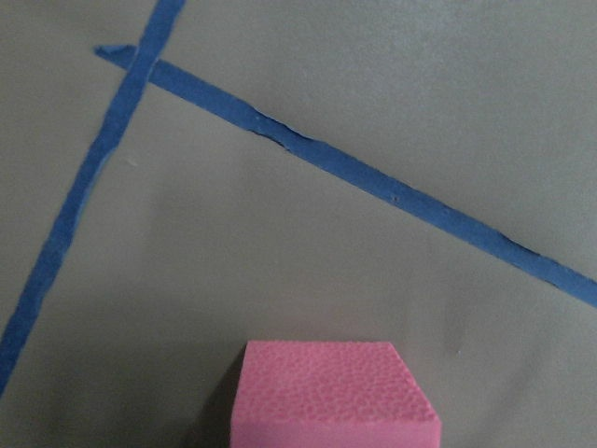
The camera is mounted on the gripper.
what depth is pixel (x=6, y=406) at
~185 millimeters
What distance is pixel (x=181, y=140) from the camera at?
~176 millimeters
What's the distance to pixel (x=493, y=219) from the camera position?
~185 millimeters
How far do you reckon pixel (x=493, y=219) is from pixel (x=227, y=328)?
~124 millimeters
What depth would a depth sensor at the camera report for pixel (x=550, y=301)?
~190 millimeters
Estimate how far from the lens pixel (x=200, y=35) is.
~172 millimeters
Quick one: depth of pixel (x=227, y=328)?
~185 millimeters
Depth estimate for pixel (x=352, y=15), please.
~174 millimeters
